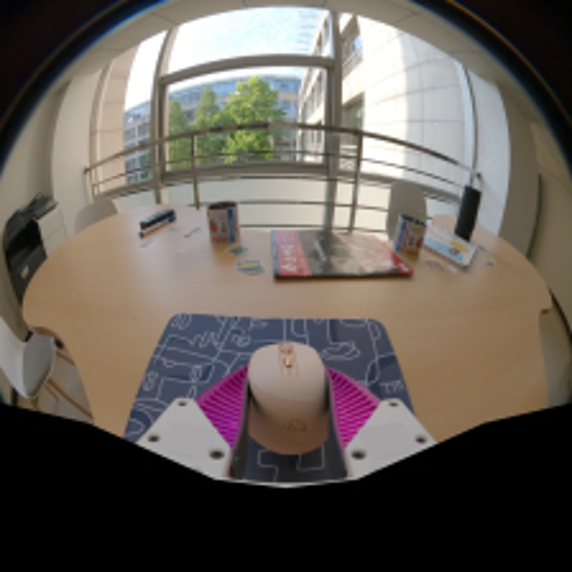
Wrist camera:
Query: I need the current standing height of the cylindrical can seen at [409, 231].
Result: ~84 mm.
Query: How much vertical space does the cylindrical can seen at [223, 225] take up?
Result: ~83 mm.
